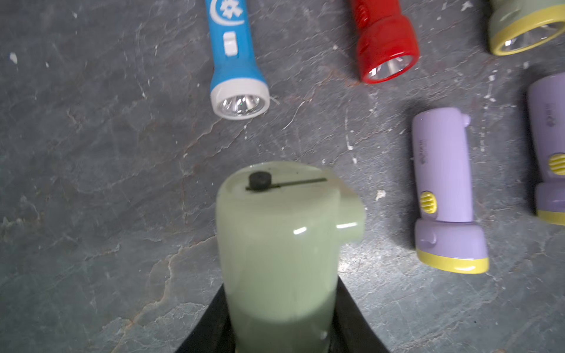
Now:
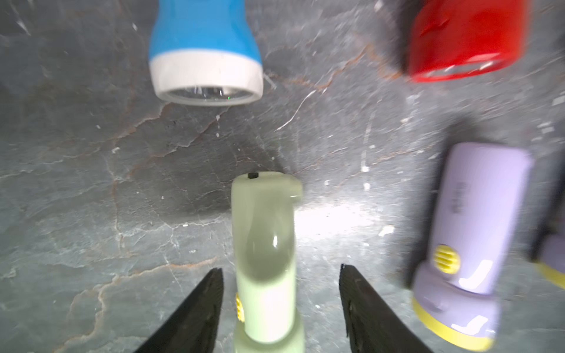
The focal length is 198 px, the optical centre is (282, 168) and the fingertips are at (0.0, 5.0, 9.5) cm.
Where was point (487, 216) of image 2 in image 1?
[443, 158]
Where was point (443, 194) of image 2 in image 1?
[415, 156]
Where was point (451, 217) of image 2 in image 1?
[422, 167]
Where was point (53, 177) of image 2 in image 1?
[149, 177]
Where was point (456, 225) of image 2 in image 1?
[426, 172]
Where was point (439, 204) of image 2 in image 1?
[415, 165]
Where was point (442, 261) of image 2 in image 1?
[426, 204]
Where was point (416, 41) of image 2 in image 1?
[359, 58]
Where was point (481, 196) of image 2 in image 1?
[434, 145]
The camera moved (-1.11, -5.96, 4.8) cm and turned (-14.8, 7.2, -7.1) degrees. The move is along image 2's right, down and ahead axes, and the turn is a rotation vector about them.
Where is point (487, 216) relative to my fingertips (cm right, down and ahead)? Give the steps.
In image 1: (443, 158)
Lens distortion: small
Corrected for the turn = (443, 158) rotated by (14.8, -7.2, 7.1) degrees = (413, 126)
Disparity in y = 126 - 216 = -90 px
Pixels from centre = 126 - 168 = -42 px
Depth = (focal length * move down - pixels from centre * move ahead) / disparity = (198 * (-5.96) - (-42) * 4.8) / (-90) = (-1180.08 - (-201.6)) / (-90) = -978.48 / (-90) = 10.9 cm
Right of the camera: about 11.4 cm
Down from the camera: about 2.5 cm
From the fingertips = (right, down, depth) - fingertips = (11.4, 2.5, 10.9) - (0.0, 5.0, 9.5) = (11.4, -2.5, 1.4) cm
Would the fingertips close on that exact spot? no
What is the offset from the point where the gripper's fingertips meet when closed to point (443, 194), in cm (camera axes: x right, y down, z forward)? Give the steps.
In image 1: (415, 156)
Lens distortion: small
Corrected for the turn = (415, 156) rotated by (14.8, -7.2, 7.1) degrees = (389, 121)
Disparity in y = 121 - 194 = -73 px
Pixels from centre = 121 - 168 = -47 px
Depth = (focal length * move down - pixels from centre * move ahead) / disparity = (198 * (-5.96) - (-47) * 4.8) / (-73) = (-1180.08 - (-225.6)) / (-73) = -954.48 / (-73) = 13.1 cm
Right of the camera = (x - centre x) * depth / focal length = (443 - 282) * 13.1 / 198 = 10.7 cm
Down from the camera = (y - centre y) * depth / focal length = (194 - 168) * 13.1 / 198 = 1.7 cm
From the fingertips = (right, down, depth) - fingertips = (10.7, 1.7, 13.1) - (0.0, 5.0, 9.5) = (10.7, -3.3, 3.6) cm
Would the fingertips close on that exact spot? no
